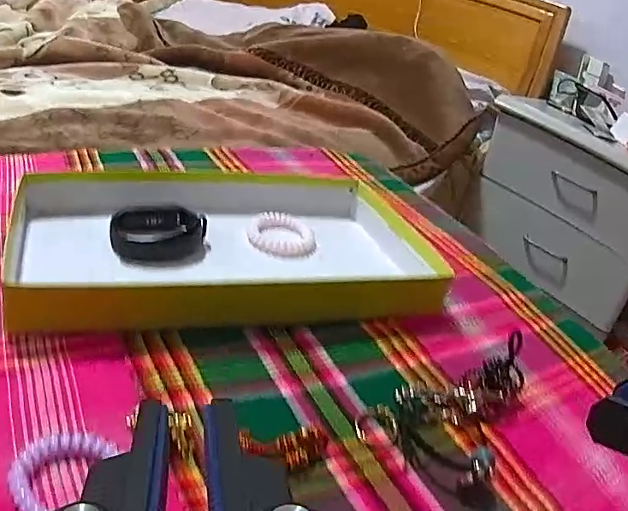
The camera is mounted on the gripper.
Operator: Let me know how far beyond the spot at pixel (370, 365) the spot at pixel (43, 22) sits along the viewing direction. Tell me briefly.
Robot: by 877 mm
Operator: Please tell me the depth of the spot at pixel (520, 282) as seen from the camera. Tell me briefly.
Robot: The spot at pixel (520, 282) sits about 444 mm away.
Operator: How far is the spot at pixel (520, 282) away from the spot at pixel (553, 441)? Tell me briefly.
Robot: Just about 190 mm.
